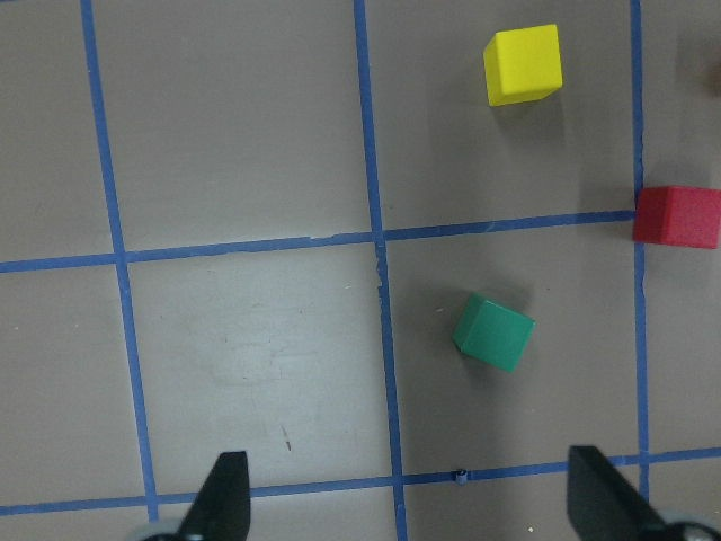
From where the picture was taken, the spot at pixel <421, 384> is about 50.3 cm away.
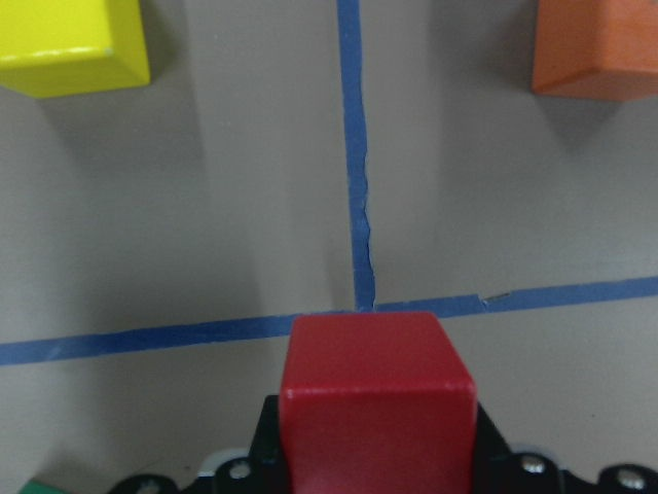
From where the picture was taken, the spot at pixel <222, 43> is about 20.8 cm away.
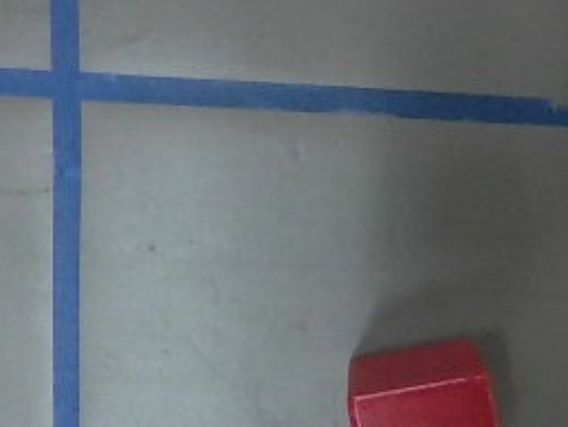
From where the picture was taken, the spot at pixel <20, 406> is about 39.8 cm away.
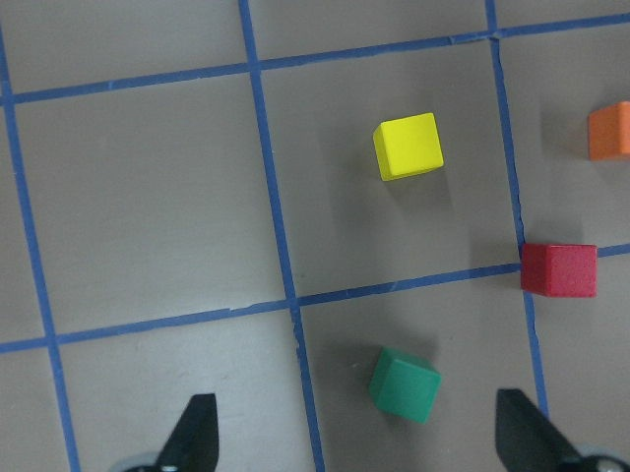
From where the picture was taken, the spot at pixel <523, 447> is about 12.0 cm away.
